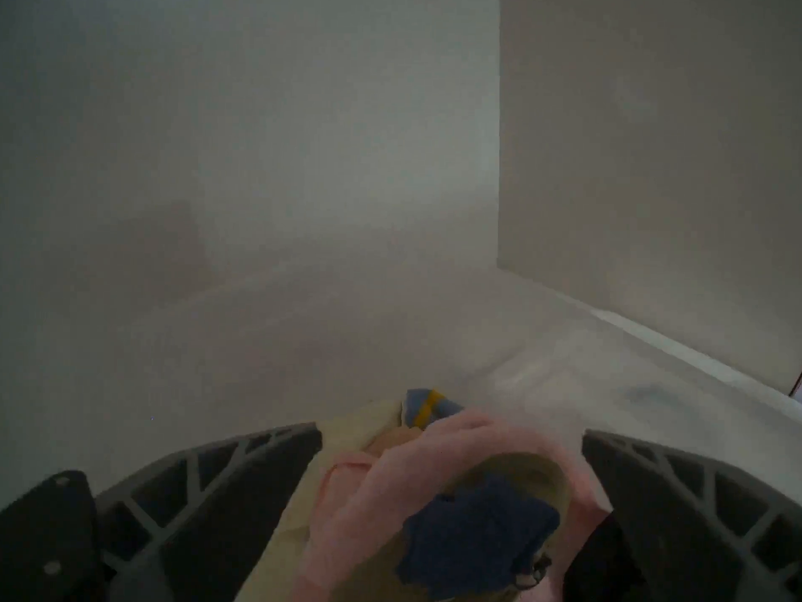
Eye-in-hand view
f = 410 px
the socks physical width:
7.2 centimetres.
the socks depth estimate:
21.5 centimetres.
